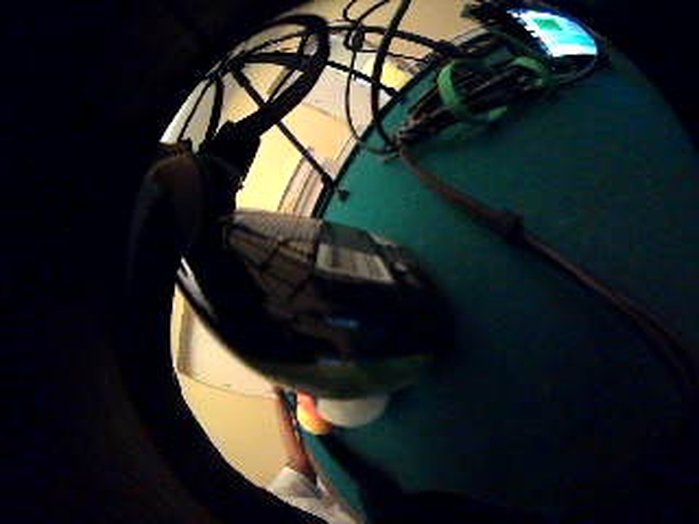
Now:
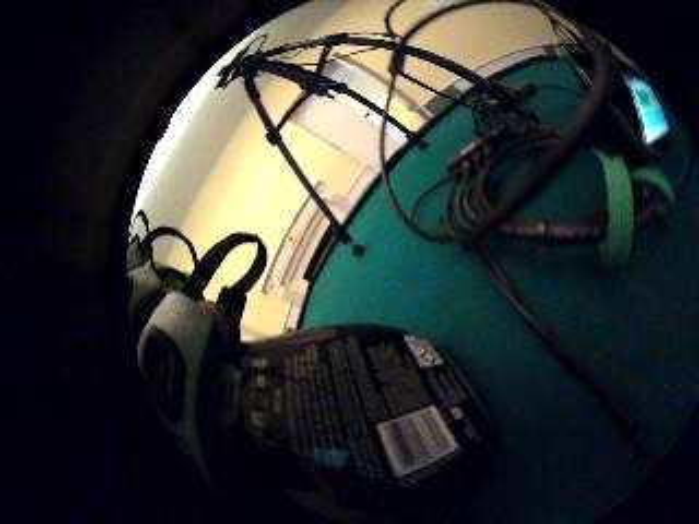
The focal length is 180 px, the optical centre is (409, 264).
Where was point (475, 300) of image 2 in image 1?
[409, 187]
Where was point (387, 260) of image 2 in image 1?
[362, 191]
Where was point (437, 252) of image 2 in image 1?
[393, 169]
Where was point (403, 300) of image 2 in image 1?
[368, 210]
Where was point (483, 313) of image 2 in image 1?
[412, 192]
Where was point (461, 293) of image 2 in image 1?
[402, 187]
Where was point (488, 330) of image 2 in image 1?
[413, 201]
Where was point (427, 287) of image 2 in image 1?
[383, 194]
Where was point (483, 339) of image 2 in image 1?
[410, 207]
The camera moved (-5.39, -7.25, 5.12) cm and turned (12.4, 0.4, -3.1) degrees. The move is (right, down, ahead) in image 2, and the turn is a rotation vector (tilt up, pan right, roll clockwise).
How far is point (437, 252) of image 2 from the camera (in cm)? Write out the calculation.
Match in image 1: (393, 169)
Lens distortion: too large to triangulate
Depth: about 21.5 cm
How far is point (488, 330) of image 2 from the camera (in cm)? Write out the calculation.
Match in image 1: (413, 201)
Lens distortion: too large to triangulate
Depth: about 12.0 cm
